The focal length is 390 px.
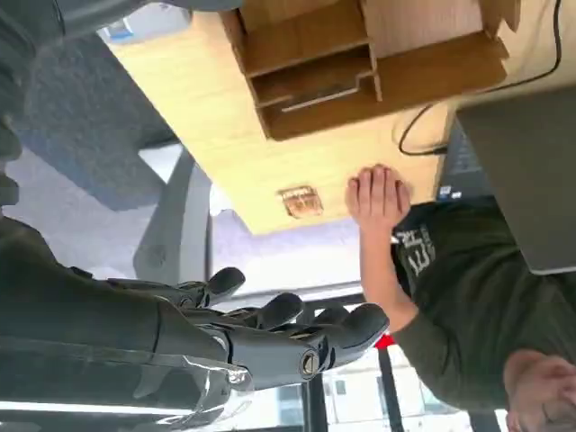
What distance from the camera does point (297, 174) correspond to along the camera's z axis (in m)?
0.613

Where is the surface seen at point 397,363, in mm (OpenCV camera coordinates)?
(877, 1183, 3119)

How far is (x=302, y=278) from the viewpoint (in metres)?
3.072

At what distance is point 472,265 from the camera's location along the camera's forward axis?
954mm

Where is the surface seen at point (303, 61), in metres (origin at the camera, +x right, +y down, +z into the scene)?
(0.013, -0.127, 0.320)

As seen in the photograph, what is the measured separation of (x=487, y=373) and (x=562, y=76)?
0.645 metres

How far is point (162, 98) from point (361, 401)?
125.14 inches

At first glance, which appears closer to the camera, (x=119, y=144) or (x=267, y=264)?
(x=119, y=144)

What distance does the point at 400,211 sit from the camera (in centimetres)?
66.9

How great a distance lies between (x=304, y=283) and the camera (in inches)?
125.58

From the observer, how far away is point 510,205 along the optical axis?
0.395 meters

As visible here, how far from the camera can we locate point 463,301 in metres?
0.918

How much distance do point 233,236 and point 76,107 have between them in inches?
45.76

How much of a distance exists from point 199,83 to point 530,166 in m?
0.374

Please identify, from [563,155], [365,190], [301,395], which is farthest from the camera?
[301,395]

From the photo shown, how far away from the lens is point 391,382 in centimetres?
301.9

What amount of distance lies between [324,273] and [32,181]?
1990mm

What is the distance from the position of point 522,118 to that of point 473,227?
583 millimetres

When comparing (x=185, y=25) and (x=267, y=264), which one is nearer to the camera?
(x=185, y=25)

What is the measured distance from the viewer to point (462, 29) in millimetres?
317

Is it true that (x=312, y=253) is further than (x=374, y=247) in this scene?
Yes

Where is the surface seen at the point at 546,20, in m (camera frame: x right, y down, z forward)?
(0.262, -0.199, 0.396)

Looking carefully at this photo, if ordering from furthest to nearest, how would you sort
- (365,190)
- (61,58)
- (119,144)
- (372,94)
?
(119,144), (61,58), (365,190), (372,94)
